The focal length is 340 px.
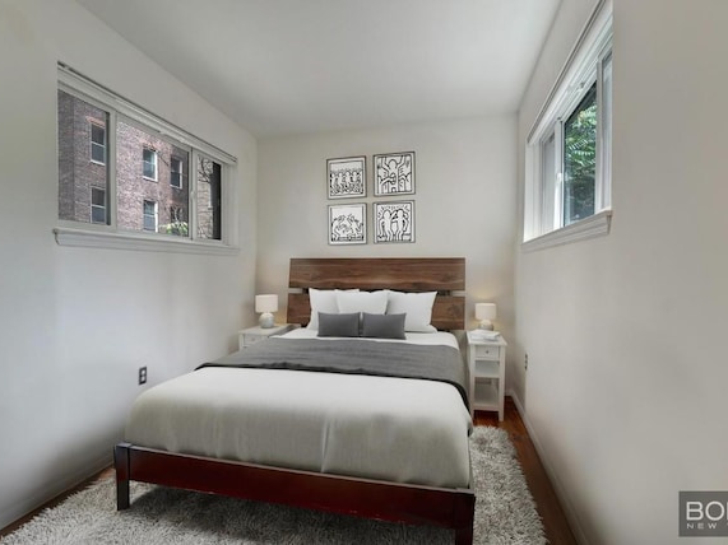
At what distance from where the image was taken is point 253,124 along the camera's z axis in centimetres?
353

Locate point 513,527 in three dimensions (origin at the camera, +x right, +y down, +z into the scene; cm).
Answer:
(68, 117, 154)

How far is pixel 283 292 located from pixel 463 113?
103 inches

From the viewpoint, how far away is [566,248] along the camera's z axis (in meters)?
1.75

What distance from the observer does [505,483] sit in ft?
6.12

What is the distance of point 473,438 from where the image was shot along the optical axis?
238cm

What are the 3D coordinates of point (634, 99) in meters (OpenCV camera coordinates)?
(0.90, -0.57, 1.10)

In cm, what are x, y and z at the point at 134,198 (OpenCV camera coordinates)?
(-165, -54, 248)

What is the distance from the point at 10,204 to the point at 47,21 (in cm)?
100

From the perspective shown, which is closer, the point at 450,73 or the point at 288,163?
the point at 450,73

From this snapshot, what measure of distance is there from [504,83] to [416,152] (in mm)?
991

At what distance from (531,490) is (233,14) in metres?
3.16

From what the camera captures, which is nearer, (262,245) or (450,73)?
(450,73)

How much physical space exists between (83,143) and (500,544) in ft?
10.2

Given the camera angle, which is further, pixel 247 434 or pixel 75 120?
pixel 75 120

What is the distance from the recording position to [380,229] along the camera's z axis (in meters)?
3.55

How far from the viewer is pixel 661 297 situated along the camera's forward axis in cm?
95

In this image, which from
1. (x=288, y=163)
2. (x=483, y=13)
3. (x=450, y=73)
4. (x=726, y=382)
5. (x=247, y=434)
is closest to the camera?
(x=726, y=382)

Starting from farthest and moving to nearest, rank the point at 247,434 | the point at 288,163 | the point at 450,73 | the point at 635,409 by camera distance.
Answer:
the point at 288,163
the point at 450,73
the point at 247,434
the point at 635,409

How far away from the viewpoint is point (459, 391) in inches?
70.0

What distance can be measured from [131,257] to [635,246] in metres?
2.74

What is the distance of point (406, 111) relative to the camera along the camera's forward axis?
3193mm

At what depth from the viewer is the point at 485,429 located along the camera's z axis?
8.24 ft
